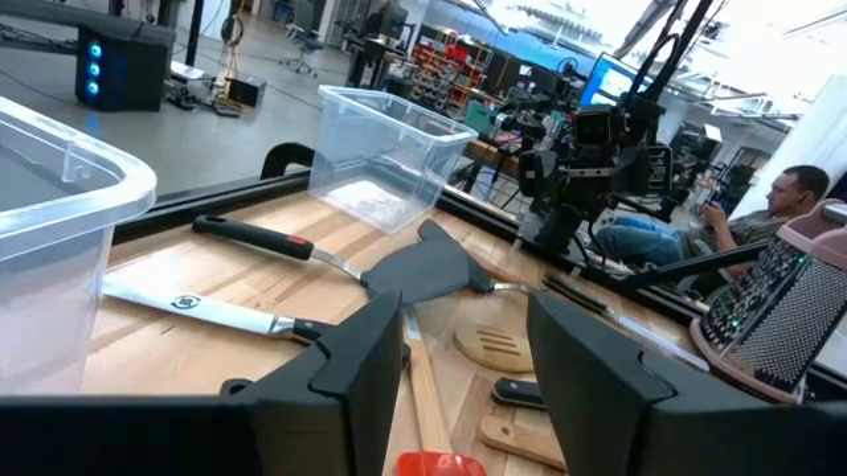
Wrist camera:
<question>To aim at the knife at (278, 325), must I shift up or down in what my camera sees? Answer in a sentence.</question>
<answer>In my own camera frame, to point at the knife at (278, 325) I have to go down.</answer>
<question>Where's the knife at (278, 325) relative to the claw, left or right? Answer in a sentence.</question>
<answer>To grasp the knife at (278, 325), the jaws have to slide left.</answer>
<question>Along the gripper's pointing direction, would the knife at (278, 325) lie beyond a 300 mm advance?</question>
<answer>Nope</answer>
